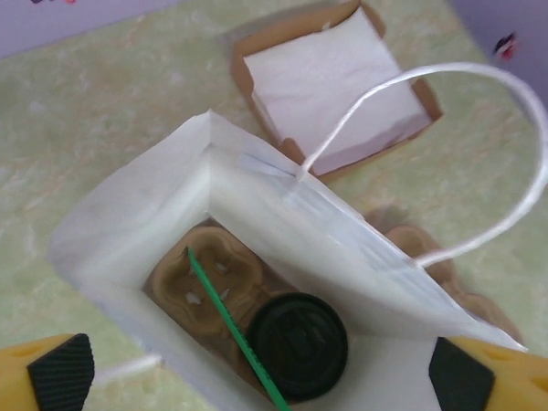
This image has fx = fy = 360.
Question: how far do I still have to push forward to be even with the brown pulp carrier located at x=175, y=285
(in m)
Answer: 0.242 m.

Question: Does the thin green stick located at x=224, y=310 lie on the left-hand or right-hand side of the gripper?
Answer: Left.

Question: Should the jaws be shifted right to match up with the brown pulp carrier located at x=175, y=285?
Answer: No.

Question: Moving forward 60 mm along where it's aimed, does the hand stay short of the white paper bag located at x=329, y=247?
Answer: Yes.

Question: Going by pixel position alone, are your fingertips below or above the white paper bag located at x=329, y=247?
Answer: Below.

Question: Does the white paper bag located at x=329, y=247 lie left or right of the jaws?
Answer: Right.

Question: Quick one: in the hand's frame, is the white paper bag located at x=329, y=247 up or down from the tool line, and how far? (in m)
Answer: Down: 0.064 m.

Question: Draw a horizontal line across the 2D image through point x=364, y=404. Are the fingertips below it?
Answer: No.

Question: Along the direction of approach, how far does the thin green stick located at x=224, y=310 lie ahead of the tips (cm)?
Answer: 17.7 cm.

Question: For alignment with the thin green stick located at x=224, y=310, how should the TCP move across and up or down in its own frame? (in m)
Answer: Left: 0.033 m and down: 0.162 m.

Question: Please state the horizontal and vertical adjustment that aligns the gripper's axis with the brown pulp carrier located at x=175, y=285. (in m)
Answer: Left: 0.095 m and down: 0.187 m.

